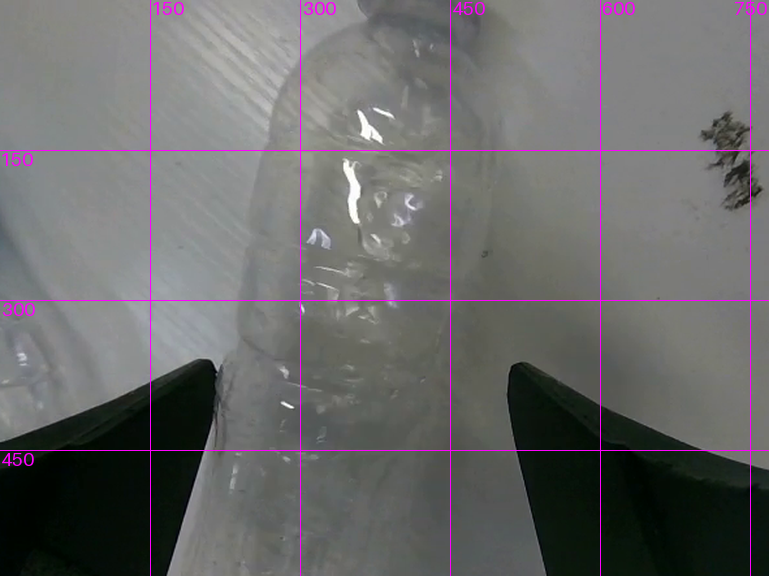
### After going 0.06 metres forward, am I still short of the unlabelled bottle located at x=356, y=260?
No.

